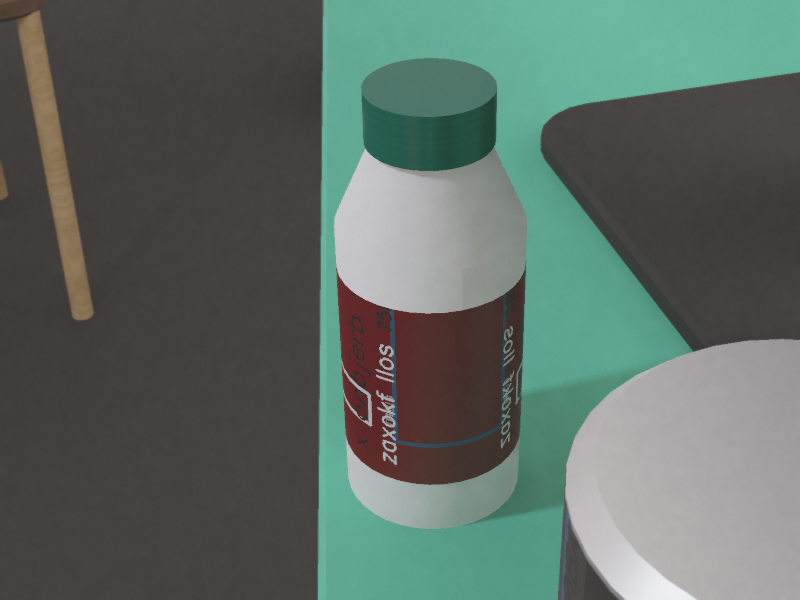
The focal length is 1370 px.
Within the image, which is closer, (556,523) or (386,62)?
(556,523)

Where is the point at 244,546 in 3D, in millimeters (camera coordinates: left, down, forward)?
(167, 265, 1468)

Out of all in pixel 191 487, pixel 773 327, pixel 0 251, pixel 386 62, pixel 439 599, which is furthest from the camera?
pixel 0 251

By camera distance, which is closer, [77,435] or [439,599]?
[439,599]

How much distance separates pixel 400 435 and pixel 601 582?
146 mm

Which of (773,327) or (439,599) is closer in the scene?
(439,599)

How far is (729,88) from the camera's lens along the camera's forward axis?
528 millimetres

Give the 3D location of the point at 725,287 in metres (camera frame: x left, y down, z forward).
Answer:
(-0.099, -0.004, 0.415)

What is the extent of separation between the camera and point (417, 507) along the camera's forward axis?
34.2 cm

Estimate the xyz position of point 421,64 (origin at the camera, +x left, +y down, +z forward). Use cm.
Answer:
(-0.5, -5.4, 31.1)

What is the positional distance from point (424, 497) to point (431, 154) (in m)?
0.09

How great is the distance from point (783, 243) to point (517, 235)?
156mm

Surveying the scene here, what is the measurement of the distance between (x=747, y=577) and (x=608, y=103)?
360 mm

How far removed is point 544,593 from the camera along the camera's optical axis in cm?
32.6

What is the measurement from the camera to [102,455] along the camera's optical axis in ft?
5.24

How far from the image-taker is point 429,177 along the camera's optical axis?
298 millimetres

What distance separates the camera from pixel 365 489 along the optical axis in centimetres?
34.9

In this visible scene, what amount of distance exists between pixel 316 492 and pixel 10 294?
1.986 feet

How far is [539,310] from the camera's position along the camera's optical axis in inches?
16.70

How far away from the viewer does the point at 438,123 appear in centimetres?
29.0

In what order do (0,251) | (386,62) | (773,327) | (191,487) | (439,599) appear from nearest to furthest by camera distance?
1. (439,599)
2. (773,327)
3. (386,62)
4. (191,487)
5. (0,251)

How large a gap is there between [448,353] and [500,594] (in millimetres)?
61

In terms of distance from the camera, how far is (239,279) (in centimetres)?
190.2
